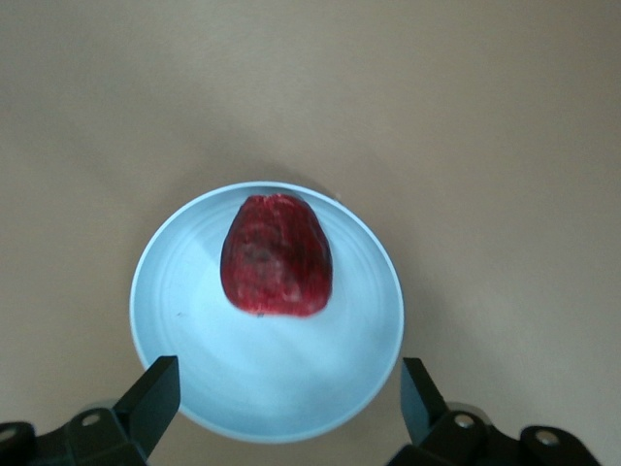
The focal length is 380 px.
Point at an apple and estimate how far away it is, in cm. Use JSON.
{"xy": [277, 256], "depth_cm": 22.2}
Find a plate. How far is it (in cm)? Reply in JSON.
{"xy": [281, 392], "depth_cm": 30.1}
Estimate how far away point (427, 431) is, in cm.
11.4
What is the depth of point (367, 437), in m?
0.32
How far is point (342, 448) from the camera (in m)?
0.32
